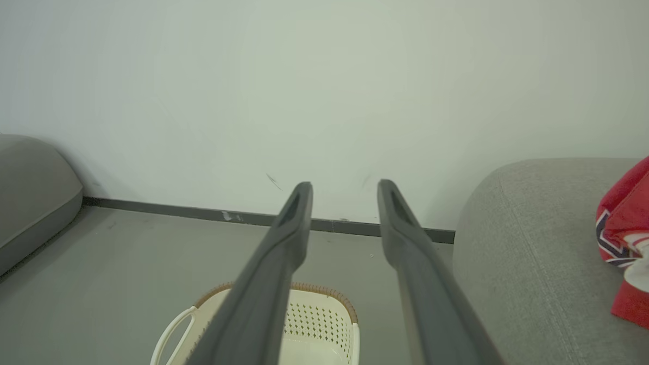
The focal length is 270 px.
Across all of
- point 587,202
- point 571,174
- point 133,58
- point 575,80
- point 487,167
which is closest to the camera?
point 587,202

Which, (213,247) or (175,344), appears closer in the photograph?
(175,344)

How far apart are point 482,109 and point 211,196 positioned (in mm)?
743

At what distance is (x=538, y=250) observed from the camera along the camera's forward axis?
0.27 metres

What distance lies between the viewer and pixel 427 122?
51.8 centimetres

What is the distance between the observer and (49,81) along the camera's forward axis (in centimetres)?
73.9

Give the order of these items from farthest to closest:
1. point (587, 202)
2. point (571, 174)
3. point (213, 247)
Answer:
point (213, 247) > point (571, 174) > point (587, 202)

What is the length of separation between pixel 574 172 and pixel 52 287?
3.886 feet

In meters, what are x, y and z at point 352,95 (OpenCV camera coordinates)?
(0.056, -0.171, 0.528)

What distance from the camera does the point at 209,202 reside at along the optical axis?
850mm

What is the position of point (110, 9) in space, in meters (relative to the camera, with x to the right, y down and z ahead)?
(-0.465, -0.376, 0.564)

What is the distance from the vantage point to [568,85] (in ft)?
1.35

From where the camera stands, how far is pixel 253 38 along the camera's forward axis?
51.9 cm

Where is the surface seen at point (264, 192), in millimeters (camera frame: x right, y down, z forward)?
(-167, 28, 757)

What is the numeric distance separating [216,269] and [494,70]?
761 mm

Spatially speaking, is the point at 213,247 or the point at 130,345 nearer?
the point at 130,345

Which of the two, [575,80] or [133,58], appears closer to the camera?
[575,80]

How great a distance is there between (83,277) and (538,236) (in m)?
1.04

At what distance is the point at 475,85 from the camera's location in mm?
455

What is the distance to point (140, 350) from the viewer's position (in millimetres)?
561

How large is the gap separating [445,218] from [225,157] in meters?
0.58

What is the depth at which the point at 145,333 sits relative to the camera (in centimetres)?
59.2

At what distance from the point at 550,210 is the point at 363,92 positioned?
1.169ft
